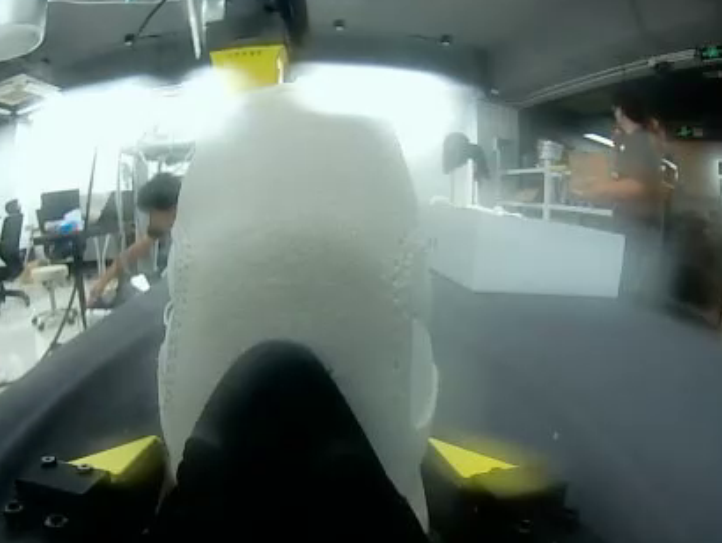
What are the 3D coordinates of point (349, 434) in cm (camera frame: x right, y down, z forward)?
(-0.2, 3.1, 6.6)

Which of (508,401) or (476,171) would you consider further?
(476,171)

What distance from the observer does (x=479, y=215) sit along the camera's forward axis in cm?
43.7

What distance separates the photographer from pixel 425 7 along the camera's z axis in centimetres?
348.3

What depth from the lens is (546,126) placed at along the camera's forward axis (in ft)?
15.328

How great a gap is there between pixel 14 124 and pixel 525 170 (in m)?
6.796

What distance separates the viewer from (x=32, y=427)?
11.3cm

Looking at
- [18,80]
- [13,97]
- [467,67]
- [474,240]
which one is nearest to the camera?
[474,240]

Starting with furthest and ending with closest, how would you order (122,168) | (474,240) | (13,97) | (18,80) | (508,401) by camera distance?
(13,97) → (18,80) → (122,168) → (474,240) → (508,401)

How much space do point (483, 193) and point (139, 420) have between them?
5.376 meters

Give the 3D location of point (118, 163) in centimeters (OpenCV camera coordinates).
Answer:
(-132.9, -66.1, 172.4)

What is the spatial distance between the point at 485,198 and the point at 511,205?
39.6cm

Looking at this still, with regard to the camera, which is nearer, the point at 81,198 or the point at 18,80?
the point at 18,80

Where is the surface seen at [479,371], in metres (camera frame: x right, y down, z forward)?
(0.078, 0.061, 0.225)

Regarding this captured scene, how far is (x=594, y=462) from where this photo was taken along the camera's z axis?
0.129 metres

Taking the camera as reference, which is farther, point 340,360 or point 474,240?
point 474,240

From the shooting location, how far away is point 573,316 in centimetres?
36.8

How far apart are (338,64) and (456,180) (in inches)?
86.52

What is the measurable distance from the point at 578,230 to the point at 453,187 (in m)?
4.760

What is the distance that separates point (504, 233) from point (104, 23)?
174.45 inches

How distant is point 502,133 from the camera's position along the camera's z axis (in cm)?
496.0

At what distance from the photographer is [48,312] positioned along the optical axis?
7.603 feet

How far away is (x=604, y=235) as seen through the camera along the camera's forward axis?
47.8 cm
